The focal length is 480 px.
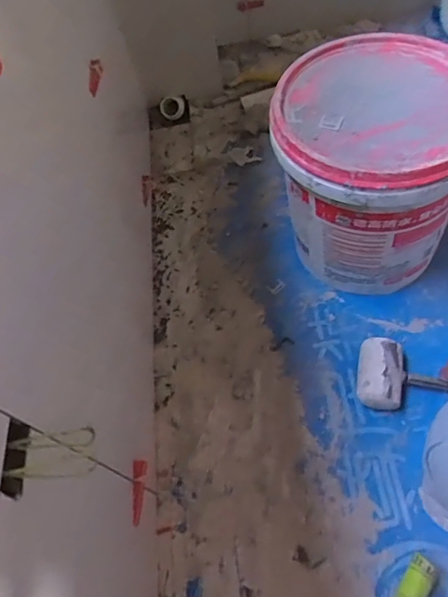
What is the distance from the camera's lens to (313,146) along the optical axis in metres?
0.63

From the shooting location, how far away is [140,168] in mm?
1133

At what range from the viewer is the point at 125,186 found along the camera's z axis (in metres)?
1.11

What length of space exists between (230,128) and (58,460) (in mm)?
947

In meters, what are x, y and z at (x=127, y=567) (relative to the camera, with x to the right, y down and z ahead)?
(-0.133, 0.371, 0.716)

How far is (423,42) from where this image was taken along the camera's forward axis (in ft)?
2.28

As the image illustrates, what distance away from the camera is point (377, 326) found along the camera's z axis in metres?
0.84

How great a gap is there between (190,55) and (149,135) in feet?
1.13

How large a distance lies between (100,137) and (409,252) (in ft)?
2.49

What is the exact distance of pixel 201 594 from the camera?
70.0 cm

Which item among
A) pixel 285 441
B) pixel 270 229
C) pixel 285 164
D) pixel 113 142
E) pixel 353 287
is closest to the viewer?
pixel 285 164

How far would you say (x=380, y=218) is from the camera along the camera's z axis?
669 mm

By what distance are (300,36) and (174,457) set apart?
1085 mm

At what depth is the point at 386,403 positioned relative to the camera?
0.73 m

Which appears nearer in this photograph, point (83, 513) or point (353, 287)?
point (83, 513)

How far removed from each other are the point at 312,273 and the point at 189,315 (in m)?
0.24

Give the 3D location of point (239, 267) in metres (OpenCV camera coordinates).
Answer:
(0.031, -0.063, 0.947)

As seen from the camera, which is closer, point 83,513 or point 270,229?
point 83,513

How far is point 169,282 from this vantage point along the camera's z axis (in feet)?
3.15

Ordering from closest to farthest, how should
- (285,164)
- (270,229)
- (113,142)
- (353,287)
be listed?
(285,164) → (353,287) → (270,229) → (113,142)

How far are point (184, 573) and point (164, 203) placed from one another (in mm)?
690

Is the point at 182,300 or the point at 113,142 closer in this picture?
the point at 182,300

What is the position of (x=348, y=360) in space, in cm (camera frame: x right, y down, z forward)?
(21.2, 10.5, 82.2)
